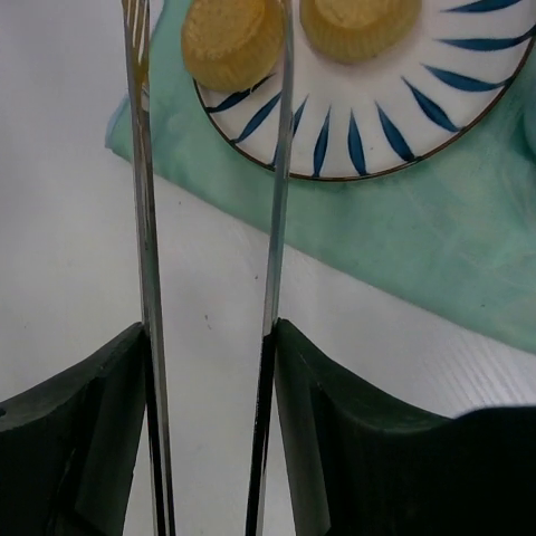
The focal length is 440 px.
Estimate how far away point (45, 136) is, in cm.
35.5
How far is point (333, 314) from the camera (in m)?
0.270
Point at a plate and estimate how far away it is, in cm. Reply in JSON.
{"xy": [371, 117], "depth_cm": 25.7}
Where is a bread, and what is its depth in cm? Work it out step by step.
Location: (231, 38)
Edge pixels: (181, 46), (281, 46)
Size in the image = 281 − 181 = 100 px
Physical size ≈ 6.0 cm
Depth = focal length × physical size / size in the image = 440 × 6.0 / 100 = 26.4 cm
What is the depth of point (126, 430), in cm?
11.0
